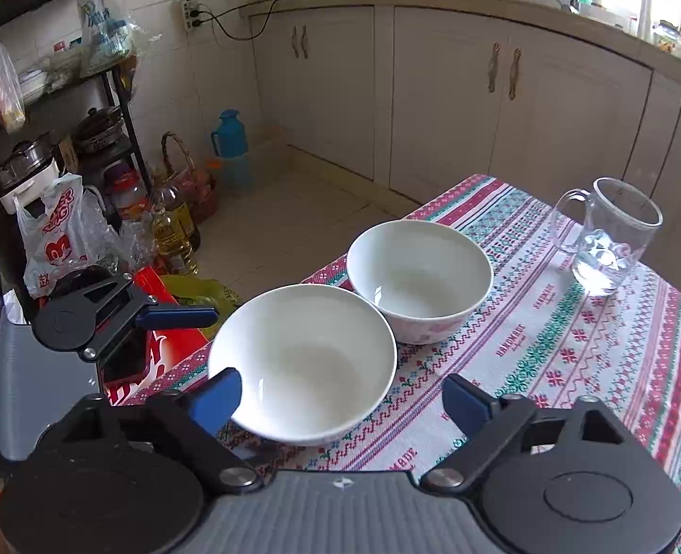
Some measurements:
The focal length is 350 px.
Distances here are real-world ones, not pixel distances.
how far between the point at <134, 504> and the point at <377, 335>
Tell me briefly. About 18.7 cm.
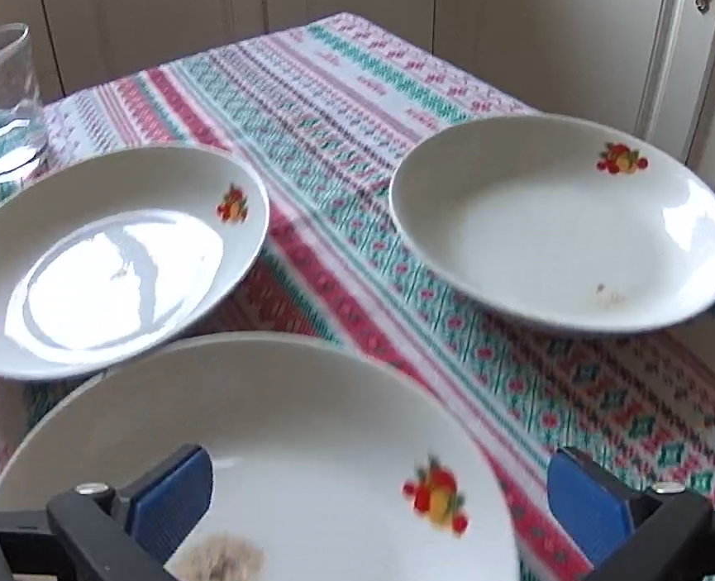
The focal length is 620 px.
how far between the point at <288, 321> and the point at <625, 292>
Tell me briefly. About 16.7 cm.
